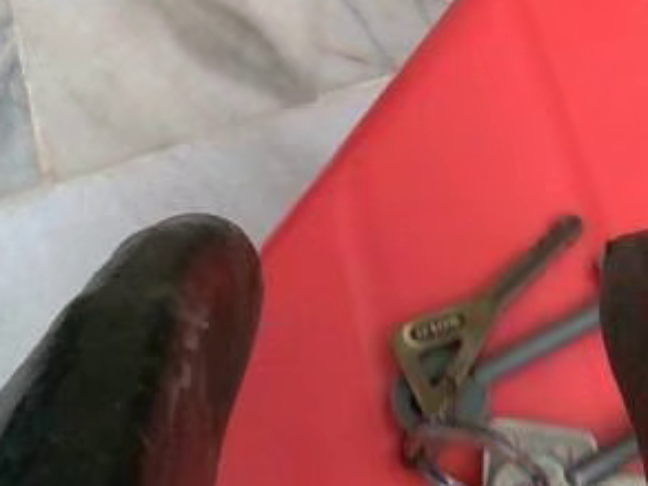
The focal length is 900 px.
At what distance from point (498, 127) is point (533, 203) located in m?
0.022

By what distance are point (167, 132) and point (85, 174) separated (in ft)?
0.237

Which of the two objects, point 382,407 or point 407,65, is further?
point 407,65

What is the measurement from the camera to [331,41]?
754mm

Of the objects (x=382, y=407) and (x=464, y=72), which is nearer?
(x=382, y=407)

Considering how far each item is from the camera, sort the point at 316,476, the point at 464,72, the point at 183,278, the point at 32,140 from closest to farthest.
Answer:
the point at 183,278, the point at 316,476, the point at 464,72, the point at 32,140

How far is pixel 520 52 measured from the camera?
0.219 metres

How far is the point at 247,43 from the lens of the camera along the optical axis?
75.9 centimetres

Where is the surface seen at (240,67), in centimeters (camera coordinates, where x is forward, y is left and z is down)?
(75.0, 7.0, -14.8)

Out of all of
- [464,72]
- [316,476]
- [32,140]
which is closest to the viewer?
[316,476]

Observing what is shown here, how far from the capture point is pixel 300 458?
182 millimetres

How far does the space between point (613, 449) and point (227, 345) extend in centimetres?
11.2

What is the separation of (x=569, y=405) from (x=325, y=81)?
1.920 ft

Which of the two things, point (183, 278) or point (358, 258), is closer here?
point (183, 278)

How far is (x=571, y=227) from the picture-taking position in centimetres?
19.8

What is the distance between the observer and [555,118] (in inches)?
8.29

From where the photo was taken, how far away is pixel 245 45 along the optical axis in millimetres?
758

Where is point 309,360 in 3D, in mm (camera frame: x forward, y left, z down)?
(190, 3, 25)

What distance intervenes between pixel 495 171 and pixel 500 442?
0.208ft

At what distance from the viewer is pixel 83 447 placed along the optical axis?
0.062 meters

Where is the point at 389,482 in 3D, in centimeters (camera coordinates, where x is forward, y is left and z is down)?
(17.8, -1.3, 4.7)

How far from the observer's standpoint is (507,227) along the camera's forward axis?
200 mm

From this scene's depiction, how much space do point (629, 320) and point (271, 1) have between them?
2.349 ft
